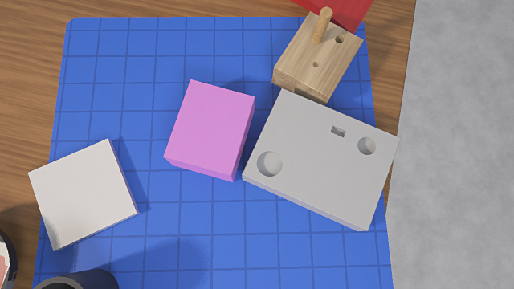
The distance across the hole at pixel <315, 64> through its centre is 0.6cm.
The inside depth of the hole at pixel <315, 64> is 0.3cm.
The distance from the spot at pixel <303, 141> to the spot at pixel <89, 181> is 19.4cm.
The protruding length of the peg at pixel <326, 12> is 4.2cm.
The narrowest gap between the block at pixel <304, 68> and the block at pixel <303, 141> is 0.7cm.
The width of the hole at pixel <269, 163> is 2.2cm.
